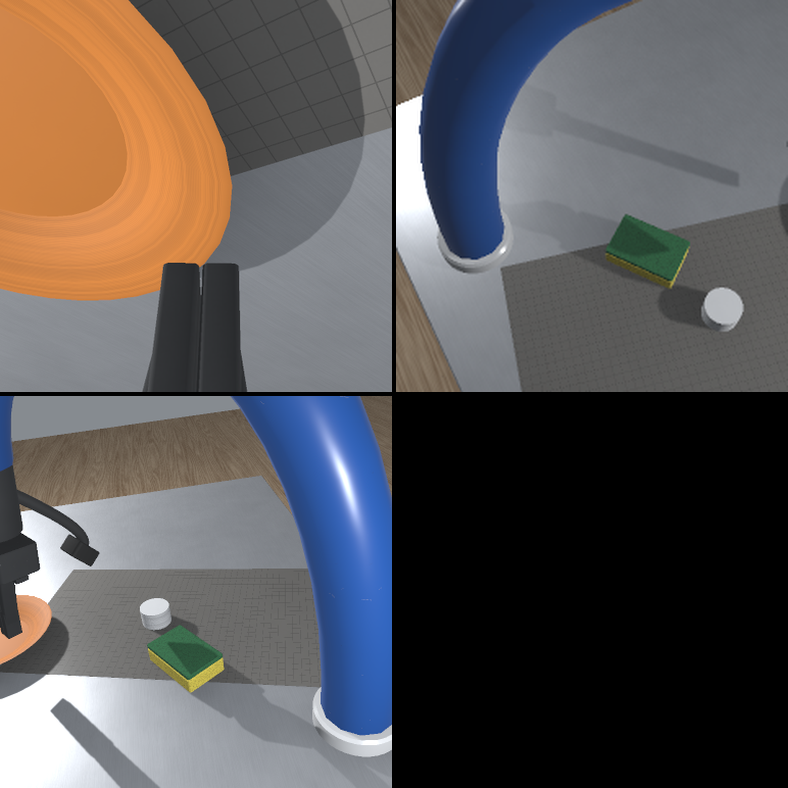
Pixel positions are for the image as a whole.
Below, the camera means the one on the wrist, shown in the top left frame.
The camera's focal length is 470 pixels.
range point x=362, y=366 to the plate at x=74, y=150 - 21 cm
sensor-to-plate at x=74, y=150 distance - 17 cm
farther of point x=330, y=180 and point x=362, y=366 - point x=362, y=366
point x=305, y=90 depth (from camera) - 14 cm
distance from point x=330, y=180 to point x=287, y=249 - 5 cm
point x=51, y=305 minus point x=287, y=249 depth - 9 cm
